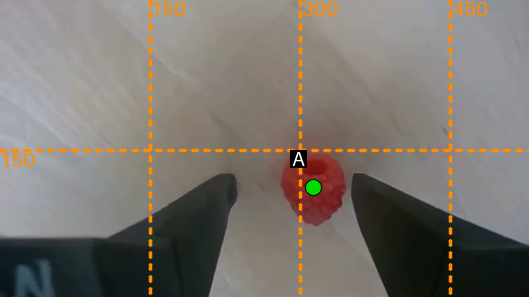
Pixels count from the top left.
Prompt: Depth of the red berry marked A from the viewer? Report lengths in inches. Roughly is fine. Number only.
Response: 3

